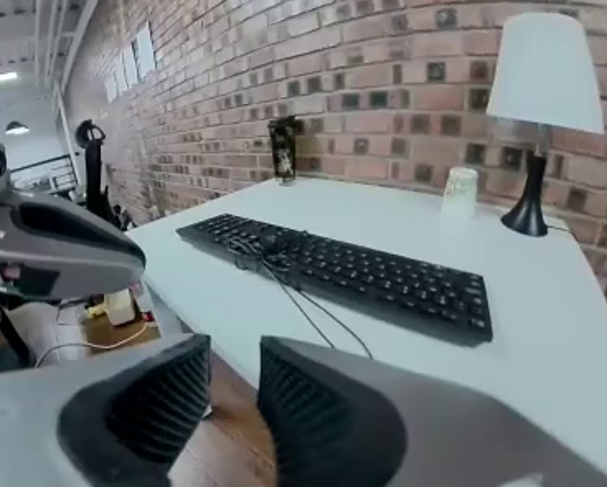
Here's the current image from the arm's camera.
<question>Along the viewing direction, how far away is the keyboard seen at (340, 269) in cm?</question>
<answer>30.5 centimeters.</answer>
<question>Is the surface at (309, 164) more in the foreground than the surface at (25, 129)? Write 1 for yes and 0 for no.</question>
<answer>1</answer>
<question>How far is the surface at (413, 225) to the keyboard seen at (340, 269) in cm?</question>
<answer>24.3 centimeters.</answer>
